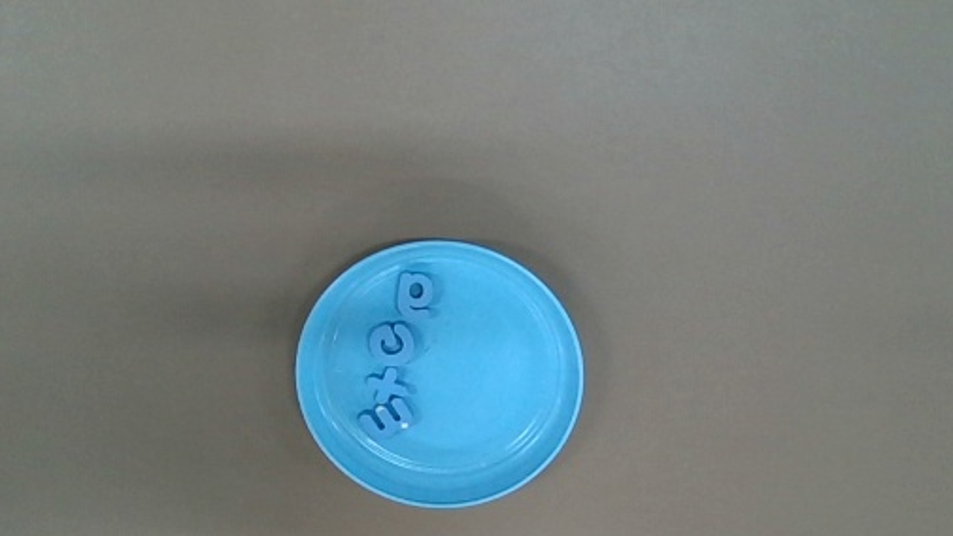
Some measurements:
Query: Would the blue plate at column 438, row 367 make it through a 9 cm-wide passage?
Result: No
